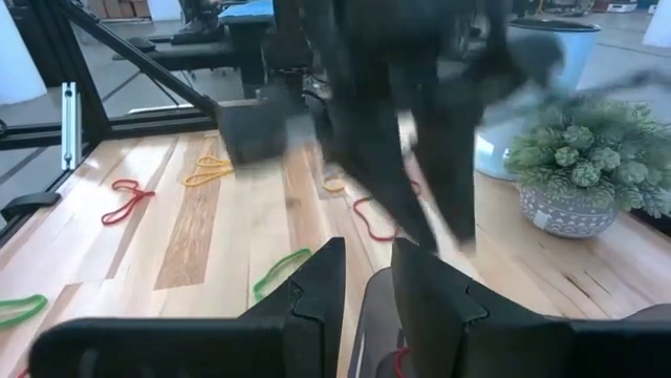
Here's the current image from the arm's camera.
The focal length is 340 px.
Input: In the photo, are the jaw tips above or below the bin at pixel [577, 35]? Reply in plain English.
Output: The jaw tips appear below the bin at pixel [577, 35] in the photo.
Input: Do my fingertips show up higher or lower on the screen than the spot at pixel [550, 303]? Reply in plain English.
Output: The fingertips are higher in the image.
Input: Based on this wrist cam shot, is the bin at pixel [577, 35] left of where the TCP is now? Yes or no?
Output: no
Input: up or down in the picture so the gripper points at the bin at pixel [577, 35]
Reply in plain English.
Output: The answer is up.
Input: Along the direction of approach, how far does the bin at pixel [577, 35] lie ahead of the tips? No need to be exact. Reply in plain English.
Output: Looks like 31cm.
